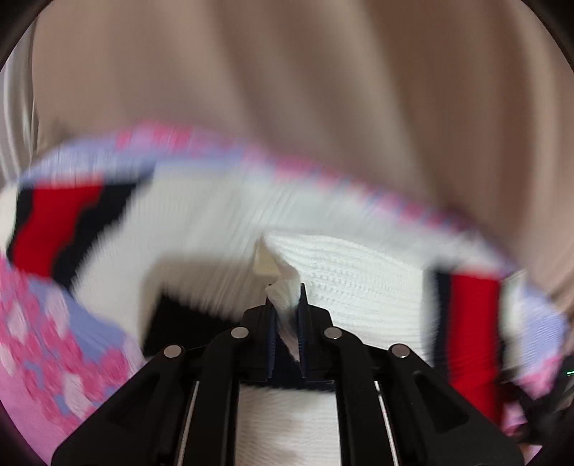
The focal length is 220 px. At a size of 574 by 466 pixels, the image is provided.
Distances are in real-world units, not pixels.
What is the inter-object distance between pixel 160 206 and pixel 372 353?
0.154 metres

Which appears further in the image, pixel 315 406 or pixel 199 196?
pixel 199 196

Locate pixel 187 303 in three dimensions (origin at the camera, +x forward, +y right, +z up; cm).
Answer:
(11.7, -5.7, -3.9)

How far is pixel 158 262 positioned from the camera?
0.124 metres

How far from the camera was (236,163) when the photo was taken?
0.567 ft

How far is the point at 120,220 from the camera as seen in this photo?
127 mm

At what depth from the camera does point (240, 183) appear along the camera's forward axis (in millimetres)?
162

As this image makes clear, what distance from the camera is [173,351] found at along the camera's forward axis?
0.065 meters

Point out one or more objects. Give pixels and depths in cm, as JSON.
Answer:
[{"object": "knitted sweater", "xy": [358, 272], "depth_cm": 13.9}]

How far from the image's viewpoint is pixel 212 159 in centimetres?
17.1

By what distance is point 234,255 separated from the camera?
0.443 feet

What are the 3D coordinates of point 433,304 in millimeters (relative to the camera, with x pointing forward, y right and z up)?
(147, 123, -56)

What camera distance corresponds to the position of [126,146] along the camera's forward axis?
16.7cm

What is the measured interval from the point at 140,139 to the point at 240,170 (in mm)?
123

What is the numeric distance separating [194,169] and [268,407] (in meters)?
0.174

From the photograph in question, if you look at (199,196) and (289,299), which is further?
(199,196)

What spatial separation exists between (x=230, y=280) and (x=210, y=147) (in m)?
0.124

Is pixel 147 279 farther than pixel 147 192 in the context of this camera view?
No
